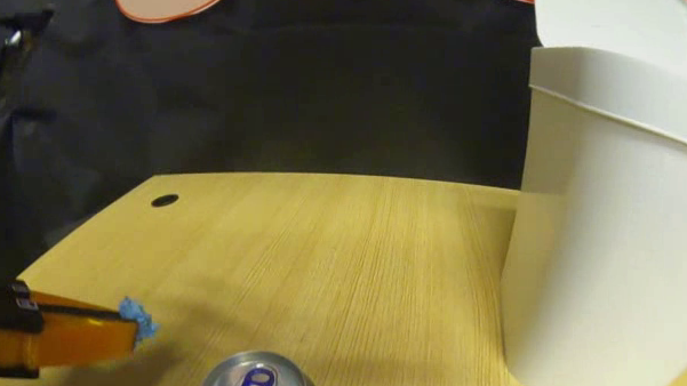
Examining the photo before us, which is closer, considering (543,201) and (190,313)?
(543,201)

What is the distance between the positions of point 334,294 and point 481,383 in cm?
19.2

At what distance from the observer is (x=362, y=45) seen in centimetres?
53.4

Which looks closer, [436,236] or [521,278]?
[521,278]

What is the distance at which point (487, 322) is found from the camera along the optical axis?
0.328 metres

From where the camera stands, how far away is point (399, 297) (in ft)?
1.224

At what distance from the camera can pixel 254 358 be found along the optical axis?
15.6 cm

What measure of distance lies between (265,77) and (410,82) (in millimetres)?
244

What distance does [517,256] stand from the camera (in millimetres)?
313

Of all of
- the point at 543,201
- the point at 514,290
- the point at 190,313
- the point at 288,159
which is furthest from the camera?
the point at 288,159

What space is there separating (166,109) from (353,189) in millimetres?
436

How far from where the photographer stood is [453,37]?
0.486 metres

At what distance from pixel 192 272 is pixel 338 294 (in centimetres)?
20.1

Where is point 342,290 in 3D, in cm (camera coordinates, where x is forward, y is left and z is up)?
(38.9, 0.1, -12.2)

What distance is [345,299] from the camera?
0.375m

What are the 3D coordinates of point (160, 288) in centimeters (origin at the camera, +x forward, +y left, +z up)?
(40.7, 23.3, -12.6)

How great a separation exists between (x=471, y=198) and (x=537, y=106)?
0.338 metres

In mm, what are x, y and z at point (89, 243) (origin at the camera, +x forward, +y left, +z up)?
(536, 452, -72)

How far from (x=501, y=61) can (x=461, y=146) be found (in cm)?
19.1

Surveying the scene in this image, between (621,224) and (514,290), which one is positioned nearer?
(621,224)

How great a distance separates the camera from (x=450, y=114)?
1.889 feet

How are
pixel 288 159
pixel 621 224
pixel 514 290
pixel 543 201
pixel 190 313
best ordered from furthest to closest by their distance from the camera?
pixel 288 159, pixel 190 313, pixel 514 290, pixel 543 201, pixel 621 224

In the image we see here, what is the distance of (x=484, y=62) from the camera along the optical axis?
1.637ft
